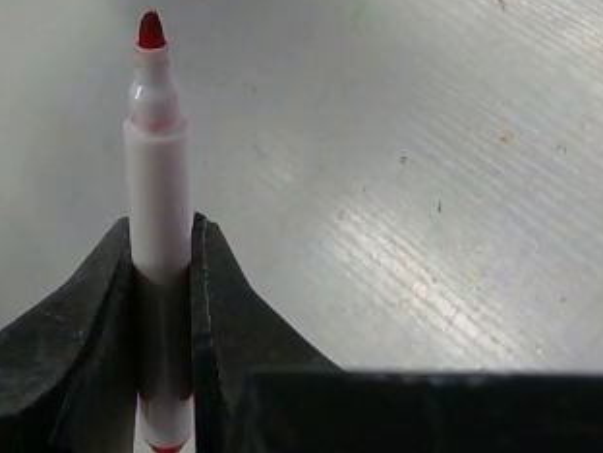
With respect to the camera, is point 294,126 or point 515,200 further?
point 294,126

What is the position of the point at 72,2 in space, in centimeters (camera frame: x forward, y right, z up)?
(45.7, -14.5, 14.1)

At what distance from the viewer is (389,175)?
1.116ft

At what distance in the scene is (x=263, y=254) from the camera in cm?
37.6

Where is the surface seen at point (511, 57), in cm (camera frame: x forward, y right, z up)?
(31.2, 8.3, 6.8)

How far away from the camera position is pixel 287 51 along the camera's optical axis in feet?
1.21

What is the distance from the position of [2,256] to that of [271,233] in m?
0.22

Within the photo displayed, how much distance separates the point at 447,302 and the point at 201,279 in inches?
9.13

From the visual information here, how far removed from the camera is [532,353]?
1.015ft

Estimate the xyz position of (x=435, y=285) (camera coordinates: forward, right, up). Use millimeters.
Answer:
(330, 54, -24)

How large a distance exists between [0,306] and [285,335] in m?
0.45

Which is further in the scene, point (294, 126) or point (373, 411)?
point (294, 126)

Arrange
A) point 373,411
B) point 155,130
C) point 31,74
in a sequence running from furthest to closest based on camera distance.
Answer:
point 31,74
point 155,130
point 373,411

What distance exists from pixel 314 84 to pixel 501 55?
0.09 meters

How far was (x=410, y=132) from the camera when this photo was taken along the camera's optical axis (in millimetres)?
335

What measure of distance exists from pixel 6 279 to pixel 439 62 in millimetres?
318

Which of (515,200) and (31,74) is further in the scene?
(31,74)

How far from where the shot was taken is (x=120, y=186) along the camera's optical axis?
0.43 meters

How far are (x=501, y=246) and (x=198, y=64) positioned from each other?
18.4 cm

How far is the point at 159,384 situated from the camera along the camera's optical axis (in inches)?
2.80

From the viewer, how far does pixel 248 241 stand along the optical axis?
15.01 inches

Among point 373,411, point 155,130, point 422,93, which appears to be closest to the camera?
point 373,411

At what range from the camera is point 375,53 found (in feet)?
1.13
